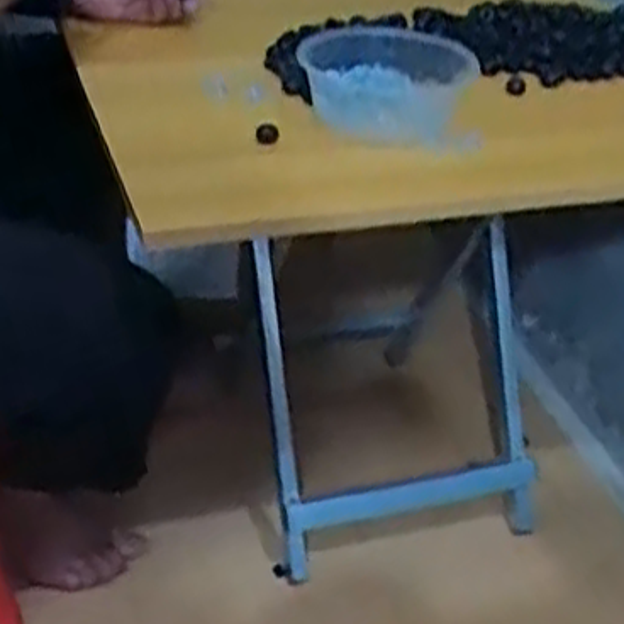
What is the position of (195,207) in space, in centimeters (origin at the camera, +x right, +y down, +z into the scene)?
(-8.0, -7.2, 78.8)

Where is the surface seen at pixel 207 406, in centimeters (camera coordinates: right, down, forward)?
(-13.0, 11.8, 142.1)

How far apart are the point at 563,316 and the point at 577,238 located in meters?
0.124

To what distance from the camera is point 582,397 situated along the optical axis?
4.838 ft

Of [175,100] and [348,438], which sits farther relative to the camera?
[348,438]

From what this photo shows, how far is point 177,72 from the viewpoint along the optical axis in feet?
3.465

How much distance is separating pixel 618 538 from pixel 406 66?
1.993 feet

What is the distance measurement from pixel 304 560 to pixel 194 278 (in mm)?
376

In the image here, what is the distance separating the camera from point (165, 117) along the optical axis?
1092 millimetres

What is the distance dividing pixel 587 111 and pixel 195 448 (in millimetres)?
649

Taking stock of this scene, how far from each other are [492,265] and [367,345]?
0.281 m

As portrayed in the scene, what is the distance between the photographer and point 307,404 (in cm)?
138.9

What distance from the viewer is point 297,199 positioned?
80.2 centimetres

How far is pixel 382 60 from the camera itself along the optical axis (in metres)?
1.003

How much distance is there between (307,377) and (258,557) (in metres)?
0.304

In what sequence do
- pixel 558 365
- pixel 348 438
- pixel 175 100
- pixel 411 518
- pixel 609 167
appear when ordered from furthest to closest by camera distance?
pixel 558 365 → pixel 348 438 → pixel 411 518 → pixel 175 100 → pixel 609 167

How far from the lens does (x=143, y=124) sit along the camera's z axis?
109.6 cm

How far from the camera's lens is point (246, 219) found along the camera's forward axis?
2.556ft

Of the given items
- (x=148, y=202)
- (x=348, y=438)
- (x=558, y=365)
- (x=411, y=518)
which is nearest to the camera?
(x=148, y=202)

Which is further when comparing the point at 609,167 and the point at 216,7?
the point at 216,7

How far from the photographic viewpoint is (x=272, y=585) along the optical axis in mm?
1117

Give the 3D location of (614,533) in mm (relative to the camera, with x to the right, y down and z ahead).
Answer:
(349, 256, 1278)

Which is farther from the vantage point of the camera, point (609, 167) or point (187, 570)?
point (187, 570)
